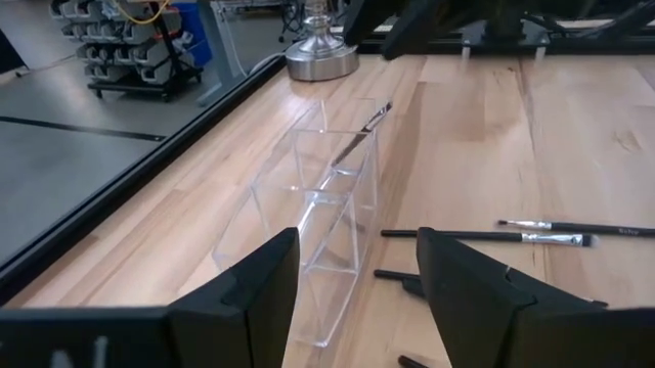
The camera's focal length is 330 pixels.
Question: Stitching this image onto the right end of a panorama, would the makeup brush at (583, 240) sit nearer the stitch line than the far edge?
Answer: No.

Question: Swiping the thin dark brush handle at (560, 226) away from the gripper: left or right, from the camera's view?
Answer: Right.

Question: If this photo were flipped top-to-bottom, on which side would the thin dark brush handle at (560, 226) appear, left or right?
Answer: Right.

